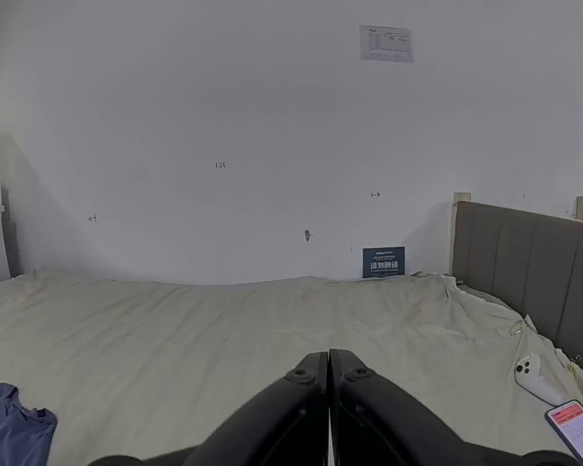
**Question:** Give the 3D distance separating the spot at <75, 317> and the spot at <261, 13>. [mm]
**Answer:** 1311 mm

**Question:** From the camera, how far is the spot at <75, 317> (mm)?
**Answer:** 797 mm

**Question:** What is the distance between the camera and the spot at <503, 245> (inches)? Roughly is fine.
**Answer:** 29 in

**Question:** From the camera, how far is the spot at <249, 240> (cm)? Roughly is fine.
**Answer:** 122 cm

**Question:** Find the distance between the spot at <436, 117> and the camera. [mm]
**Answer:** 1100 mm

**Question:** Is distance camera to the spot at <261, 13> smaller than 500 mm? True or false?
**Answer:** false

